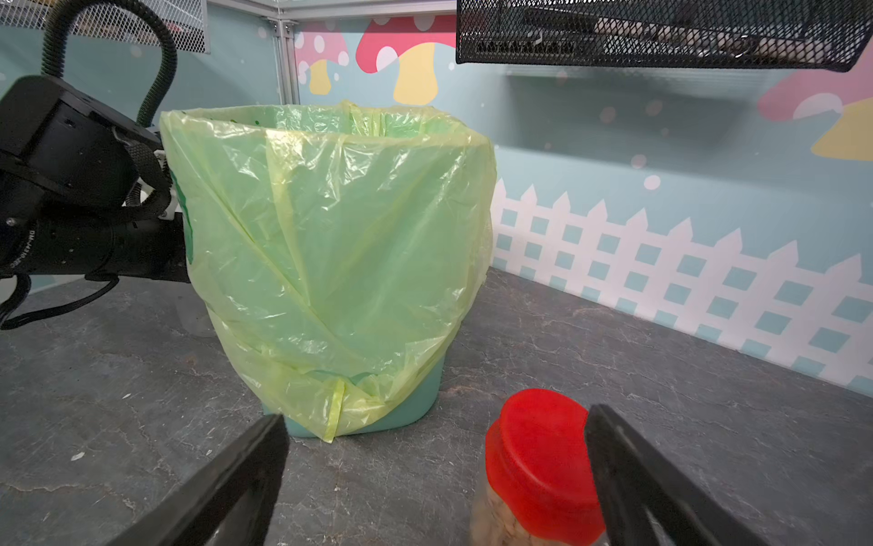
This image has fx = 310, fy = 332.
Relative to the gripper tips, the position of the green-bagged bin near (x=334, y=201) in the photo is higher.
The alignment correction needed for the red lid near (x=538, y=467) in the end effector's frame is 5.5 centimetres to the right and 7.0 centimetres down.
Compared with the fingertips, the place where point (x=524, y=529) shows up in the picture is lower.
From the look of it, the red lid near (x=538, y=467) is 15.8 centimetres from the camera.
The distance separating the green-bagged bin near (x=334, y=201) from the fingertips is 12.1 centimetres.
